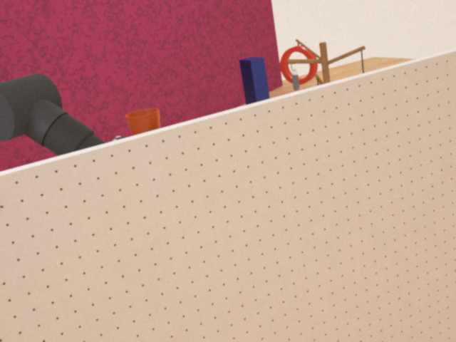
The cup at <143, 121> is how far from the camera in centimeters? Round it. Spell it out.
one hundred thirty-four centimetres
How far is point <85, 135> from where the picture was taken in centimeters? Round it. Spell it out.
eighty-nine centimetres
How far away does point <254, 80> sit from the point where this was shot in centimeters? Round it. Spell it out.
four hundred nineteen centimetres
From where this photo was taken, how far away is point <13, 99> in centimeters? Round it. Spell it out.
eighty-six centimetres
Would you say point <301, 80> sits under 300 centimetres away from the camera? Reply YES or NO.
YES
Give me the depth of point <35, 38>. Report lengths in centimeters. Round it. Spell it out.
three hundred seventy-four centimetres
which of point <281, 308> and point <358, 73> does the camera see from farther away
point <358, 73>
